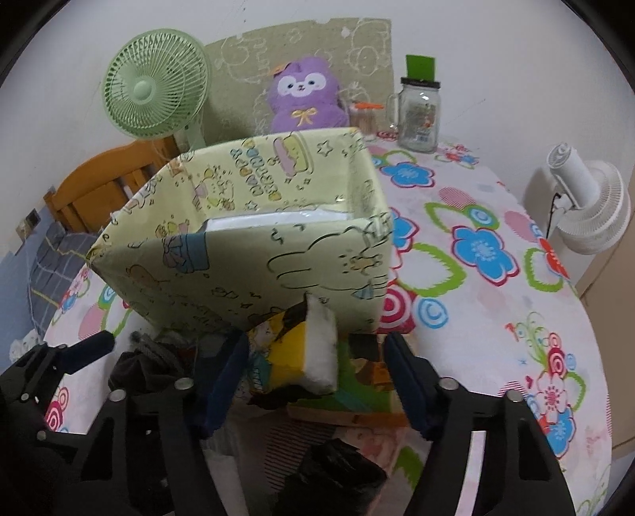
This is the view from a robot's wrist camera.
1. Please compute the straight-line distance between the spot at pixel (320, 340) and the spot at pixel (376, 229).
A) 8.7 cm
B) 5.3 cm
B)
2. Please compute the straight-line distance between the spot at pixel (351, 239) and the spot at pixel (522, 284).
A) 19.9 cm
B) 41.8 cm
A)
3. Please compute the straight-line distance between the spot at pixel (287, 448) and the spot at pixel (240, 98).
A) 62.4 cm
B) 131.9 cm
A)
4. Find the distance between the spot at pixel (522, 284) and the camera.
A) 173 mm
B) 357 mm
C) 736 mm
A)
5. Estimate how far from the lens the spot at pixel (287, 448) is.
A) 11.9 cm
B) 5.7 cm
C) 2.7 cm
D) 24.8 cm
A)
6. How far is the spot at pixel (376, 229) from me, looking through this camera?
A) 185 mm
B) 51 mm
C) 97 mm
C)
